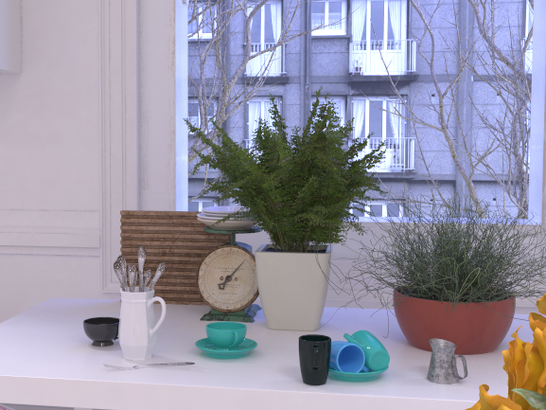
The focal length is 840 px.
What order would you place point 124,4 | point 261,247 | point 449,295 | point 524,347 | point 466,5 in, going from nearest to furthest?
point 524,347, point 449,295, point 261,247, point 124,4, point 466,5

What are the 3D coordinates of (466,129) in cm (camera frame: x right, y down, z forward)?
(125, -49, 561)

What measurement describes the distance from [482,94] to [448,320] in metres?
4.19

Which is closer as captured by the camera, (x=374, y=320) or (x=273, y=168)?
(x=273, y=168)

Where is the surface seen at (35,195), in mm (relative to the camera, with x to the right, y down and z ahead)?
(-711, -28, 2463)

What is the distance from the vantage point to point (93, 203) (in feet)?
8.03

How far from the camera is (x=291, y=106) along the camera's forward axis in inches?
224

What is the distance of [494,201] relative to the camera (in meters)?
5.62

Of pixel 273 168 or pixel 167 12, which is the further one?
pixel 167 12

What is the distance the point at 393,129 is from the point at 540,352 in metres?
5.22

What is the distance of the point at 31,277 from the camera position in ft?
8.14

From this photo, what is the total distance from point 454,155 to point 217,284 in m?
2.29

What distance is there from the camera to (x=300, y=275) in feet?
5.93

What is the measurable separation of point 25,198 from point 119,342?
1.05 metres

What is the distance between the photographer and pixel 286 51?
568 cm

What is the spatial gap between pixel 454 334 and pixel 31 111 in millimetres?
1435

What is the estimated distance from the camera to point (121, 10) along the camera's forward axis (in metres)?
2.39

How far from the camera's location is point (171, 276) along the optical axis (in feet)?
6.97

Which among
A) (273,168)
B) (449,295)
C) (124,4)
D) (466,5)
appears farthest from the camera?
(466,5)

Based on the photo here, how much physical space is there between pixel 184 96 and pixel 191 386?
52.1 inches

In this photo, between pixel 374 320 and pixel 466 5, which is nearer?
pixel 374 320

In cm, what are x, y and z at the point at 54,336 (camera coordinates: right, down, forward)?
(-46, 28, 174)

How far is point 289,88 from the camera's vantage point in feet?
18.7
